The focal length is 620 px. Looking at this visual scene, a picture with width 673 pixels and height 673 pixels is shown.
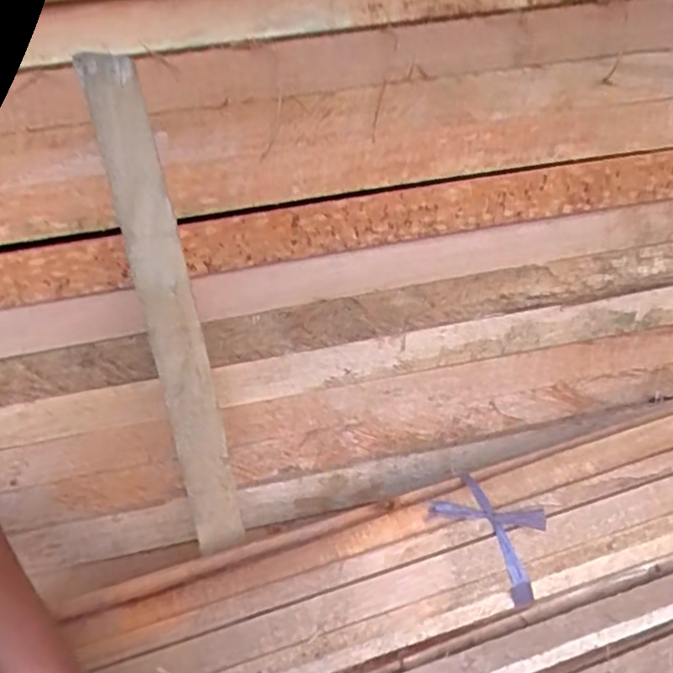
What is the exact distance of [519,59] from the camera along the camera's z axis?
0.684 meters

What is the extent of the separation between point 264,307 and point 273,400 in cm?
11.4

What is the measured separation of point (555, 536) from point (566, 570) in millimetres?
38

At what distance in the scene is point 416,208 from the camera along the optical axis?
27.59 inches

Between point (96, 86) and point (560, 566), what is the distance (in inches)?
23.38

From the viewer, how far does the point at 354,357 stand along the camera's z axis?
73.9 centimetres

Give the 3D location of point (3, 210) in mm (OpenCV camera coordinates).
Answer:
(-352, -134, 657)

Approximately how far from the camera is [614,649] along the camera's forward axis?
54.9 cm

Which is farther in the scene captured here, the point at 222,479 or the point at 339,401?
the point at 339,401

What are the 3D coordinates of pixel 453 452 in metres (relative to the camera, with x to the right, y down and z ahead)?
(0.145, 0.144, 0.770)

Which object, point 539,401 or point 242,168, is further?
point 539,401

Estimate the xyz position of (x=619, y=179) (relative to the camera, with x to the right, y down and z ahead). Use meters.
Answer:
(0.320, -0.178, 0.702)

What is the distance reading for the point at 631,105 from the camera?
68.0 centimetres

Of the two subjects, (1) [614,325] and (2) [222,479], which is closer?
(2) [222,479]

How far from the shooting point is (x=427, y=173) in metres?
0.692

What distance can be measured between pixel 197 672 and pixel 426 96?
2.053ft

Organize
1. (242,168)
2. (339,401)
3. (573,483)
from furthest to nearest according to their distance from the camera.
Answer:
(339,401) > (242,168) > (573,483)

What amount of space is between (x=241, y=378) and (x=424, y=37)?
1.445 ft

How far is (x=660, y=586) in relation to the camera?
581 mm

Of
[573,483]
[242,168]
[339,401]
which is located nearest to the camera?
[573,483]

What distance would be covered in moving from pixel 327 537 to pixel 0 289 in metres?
0.433

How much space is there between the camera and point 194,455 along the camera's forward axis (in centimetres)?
62.5

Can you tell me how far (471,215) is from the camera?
0.708m
